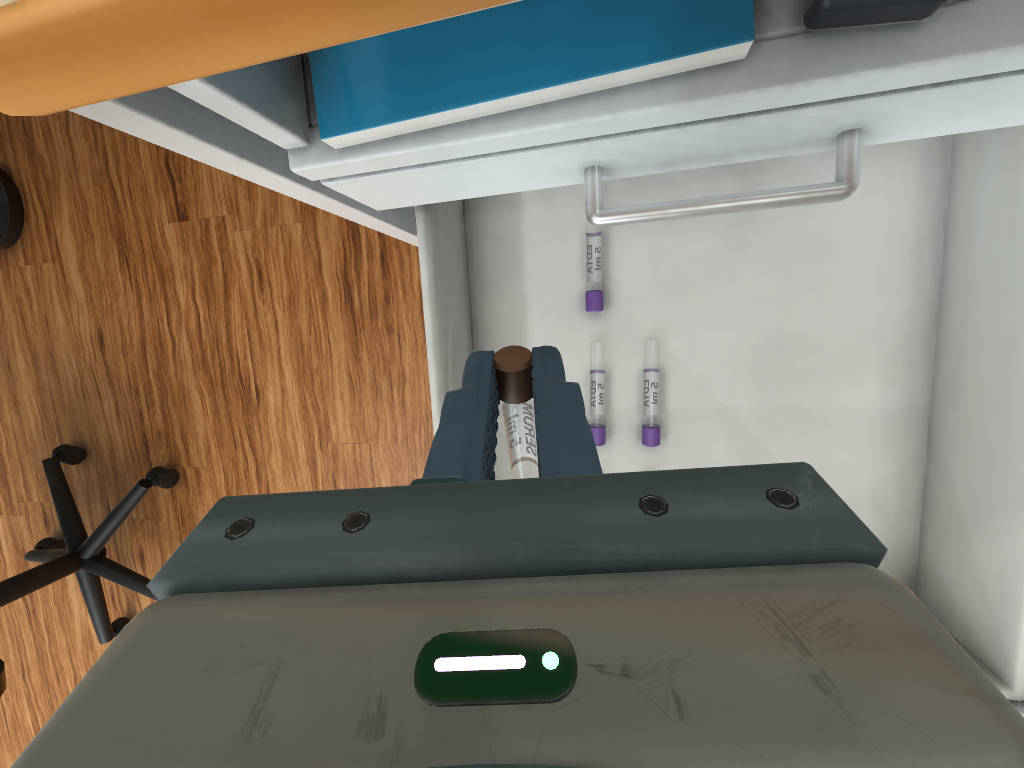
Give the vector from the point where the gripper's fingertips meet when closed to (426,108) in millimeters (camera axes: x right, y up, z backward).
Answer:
(-40, 119, -24)

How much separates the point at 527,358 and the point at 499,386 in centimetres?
1.5

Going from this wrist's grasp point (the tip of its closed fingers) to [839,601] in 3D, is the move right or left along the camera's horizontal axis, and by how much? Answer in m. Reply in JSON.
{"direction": "right", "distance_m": 0.040}

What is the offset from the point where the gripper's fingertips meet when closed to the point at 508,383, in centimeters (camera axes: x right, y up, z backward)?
(-0.2, -0.5, 1.2)

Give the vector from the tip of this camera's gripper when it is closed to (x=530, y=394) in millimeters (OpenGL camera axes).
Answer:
(6, -9, 6)

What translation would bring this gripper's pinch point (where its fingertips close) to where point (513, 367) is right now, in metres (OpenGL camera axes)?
(-0.001, 0.001, 0.016)

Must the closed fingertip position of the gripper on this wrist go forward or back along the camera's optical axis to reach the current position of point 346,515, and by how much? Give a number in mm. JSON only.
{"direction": "back", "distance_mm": 91}

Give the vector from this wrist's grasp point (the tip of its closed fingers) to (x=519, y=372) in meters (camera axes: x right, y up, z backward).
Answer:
(0.001, -0.001, 0.015)

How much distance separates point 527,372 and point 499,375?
0.034 feet

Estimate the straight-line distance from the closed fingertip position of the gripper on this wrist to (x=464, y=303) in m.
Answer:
0.24

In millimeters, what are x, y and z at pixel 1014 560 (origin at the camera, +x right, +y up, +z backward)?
(315, -111, -262)

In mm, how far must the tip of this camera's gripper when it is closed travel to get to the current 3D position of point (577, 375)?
231

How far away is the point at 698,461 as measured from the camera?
0.37m

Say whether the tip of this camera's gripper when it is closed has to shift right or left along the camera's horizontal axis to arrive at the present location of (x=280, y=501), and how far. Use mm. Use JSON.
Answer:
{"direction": "left", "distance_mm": 44}

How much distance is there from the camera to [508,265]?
1.270 ft

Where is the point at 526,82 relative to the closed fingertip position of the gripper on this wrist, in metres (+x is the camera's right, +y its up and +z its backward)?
(0.005, 0.123, -0.013)

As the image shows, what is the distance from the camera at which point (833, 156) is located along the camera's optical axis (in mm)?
319

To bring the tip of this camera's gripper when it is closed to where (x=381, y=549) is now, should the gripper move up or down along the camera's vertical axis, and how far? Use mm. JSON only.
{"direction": "down", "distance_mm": 31}

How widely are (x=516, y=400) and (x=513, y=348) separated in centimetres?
2.0

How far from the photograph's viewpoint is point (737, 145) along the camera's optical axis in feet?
0.72
